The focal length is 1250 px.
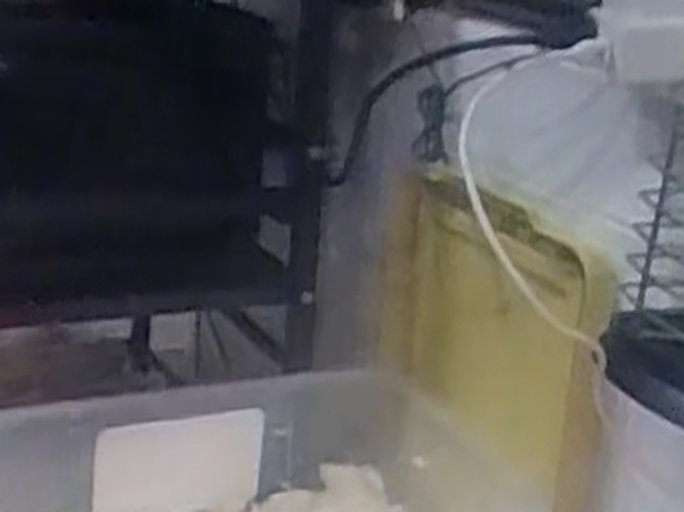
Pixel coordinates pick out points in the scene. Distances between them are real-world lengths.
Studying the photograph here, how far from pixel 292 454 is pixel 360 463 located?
0.207ft

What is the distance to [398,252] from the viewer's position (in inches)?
47.44

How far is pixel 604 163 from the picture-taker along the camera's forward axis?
3.009 feet

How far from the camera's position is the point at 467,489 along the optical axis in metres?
1.116

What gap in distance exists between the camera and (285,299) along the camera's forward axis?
1.161 metres

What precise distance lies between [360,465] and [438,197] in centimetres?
25.5

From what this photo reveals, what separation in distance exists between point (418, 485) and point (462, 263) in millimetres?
204

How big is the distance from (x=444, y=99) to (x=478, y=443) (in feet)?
1.006

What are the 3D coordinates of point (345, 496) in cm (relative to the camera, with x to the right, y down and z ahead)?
(0.3, 21.9, 114.4)

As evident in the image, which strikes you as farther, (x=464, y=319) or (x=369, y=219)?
(x=369, y=219)

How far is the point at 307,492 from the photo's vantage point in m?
1.137

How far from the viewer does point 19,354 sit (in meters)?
1.474

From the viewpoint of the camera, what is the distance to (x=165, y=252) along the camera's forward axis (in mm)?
1199

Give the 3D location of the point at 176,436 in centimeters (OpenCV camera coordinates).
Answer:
(-14.2, 15.5, 108.7)

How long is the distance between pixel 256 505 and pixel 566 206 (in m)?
0.396

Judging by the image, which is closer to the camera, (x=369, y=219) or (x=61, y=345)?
(x=369, y=219)

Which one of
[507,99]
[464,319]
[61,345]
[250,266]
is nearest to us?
[507,99]

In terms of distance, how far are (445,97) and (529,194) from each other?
10.7 centimetres

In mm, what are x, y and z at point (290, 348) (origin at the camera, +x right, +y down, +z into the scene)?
(-50, 91, 1234)

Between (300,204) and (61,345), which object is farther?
(61,345)

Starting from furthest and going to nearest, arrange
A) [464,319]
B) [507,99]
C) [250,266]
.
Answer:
1. [250,266]
2. [464,319]
3. [507,99]

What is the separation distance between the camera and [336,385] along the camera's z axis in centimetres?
111.8

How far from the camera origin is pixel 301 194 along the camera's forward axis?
112.0cm
